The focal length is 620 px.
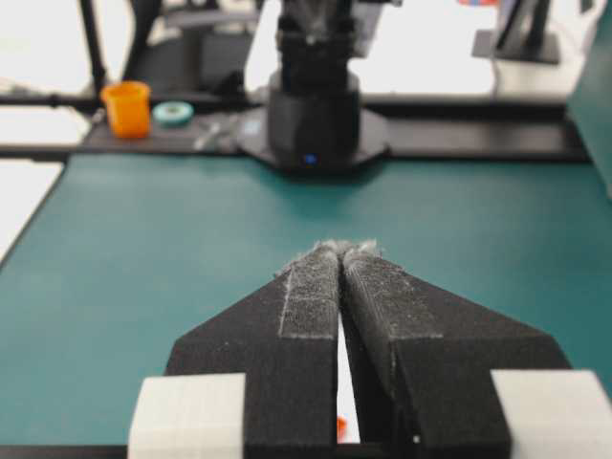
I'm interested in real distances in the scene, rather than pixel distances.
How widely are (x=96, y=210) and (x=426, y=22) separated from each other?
0.906 m

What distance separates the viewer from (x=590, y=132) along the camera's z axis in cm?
81.6

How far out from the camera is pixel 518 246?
2.219ft

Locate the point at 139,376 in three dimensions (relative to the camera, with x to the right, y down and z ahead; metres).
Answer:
(-0.132, 0.111, 0.501)

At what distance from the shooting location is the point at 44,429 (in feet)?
1.487

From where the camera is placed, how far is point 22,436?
447 millimetres

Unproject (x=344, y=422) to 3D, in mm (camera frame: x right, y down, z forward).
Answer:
(31, 134, 455)

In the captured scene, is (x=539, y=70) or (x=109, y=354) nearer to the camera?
(x=109, y=354)

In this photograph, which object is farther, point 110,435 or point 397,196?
point 397,196

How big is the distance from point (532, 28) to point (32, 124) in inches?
37.27

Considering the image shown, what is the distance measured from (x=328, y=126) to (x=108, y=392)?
1.398ft

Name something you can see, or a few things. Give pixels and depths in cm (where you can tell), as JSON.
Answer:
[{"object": "red block", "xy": [341, 425]}, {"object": "orange cup", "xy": [128, 108], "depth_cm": 83.5}, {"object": "tape roll", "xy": [173, 113], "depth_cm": 91.1}]

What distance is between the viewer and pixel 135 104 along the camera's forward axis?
835mm

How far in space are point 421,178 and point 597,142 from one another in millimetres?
227

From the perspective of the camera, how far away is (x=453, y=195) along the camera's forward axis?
764 millimetres

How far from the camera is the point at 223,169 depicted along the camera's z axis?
797mm

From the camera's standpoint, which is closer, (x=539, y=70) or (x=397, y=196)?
(x=397, y=196)

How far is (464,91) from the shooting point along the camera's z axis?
100.7 cm
